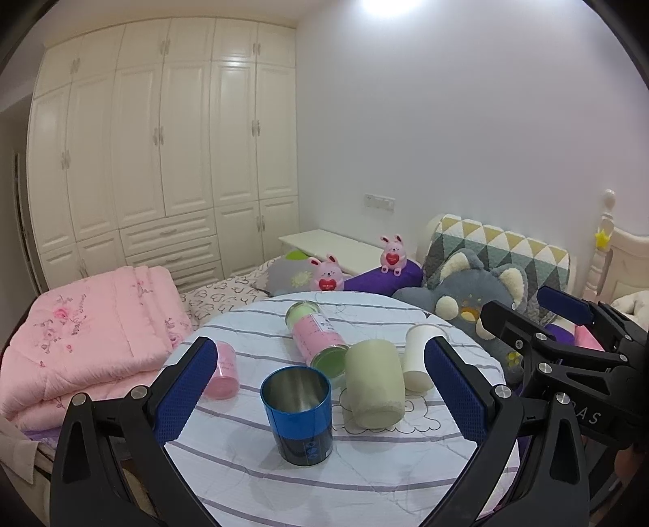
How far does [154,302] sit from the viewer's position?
0.935 meters

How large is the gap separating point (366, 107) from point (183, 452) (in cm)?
176.7

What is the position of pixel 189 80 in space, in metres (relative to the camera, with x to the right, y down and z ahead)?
(-0.996, -1.429, 1.321)

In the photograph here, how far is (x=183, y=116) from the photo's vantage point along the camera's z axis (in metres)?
1.425

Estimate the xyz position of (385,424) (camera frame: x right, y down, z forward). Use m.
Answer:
(0.080, 0.190, 0.251)

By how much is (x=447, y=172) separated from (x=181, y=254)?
1.902m

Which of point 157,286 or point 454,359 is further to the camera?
point 157,286

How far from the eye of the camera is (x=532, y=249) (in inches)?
28.92

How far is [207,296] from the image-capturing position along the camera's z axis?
1420 millimetres

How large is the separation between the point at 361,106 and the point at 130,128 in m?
1.650

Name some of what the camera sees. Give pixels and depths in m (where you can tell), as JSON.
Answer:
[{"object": "round striped table", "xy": [365, 478], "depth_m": 0.195}, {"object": "white paper cup", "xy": [420, 355]}, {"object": "folded pink quilt", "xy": [89, 324]}, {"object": "blue metal cup", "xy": [299, 414], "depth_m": 0.184}, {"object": "pale green cup", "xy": [375, 382], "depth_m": 0.265}, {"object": "small pink cup", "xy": [222, 371]}]

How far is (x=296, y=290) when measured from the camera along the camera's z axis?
1289 millimetres

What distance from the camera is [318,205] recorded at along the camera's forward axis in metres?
2.046

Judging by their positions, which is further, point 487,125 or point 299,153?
point 299,153

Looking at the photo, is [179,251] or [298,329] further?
[179,251]

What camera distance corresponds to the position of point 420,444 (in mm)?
227

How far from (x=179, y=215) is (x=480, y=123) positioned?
2.026 m

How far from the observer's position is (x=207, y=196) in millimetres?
1767
